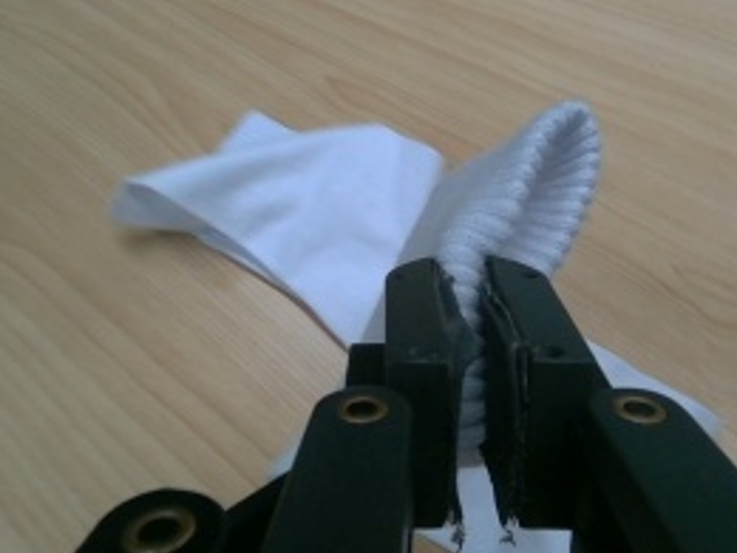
<question>Which is nearer to the camera, would you say: the white sock @ 525,191 or the spot at pixel 208,143? Format: JSON</question>
<answer>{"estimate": "white sock @ 525,191"}</answer>
<question>720 mm: is the spot at pixel 83,245 farther than that from the camera? Format: JSON</question>
<answer>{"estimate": false}</answer>
<question>Give the depth of the spot at pixel 630,182 relative to the camera. In mm, please. Format: JSON</question>
<answer>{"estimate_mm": 253}</answer>
<question>Let me know the depth of the spot at pixel 46,117. In mm, please. Format: JSON</question>
<answer>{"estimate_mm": 348}</answer>
<question>Tell me if the spot at pixel 174,117 is farther away than the spot at pixel 299,259. Format: JSON</question>
<answer>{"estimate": true}</answer>
